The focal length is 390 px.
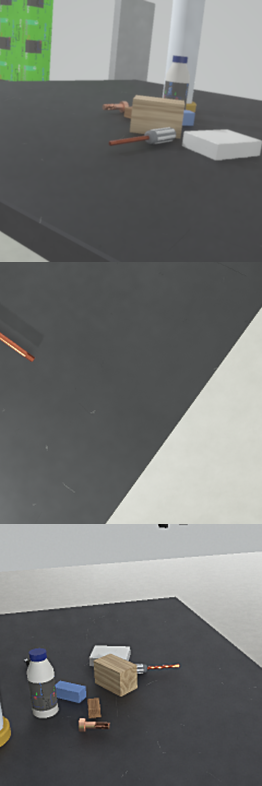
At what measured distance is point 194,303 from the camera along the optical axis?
0.44 metres

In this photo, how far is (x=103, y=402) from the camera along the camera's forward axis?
1.449 feet

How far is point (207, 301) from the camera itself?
440 mm

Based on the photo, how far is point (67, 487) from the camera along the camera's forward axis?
46.2 centimetres
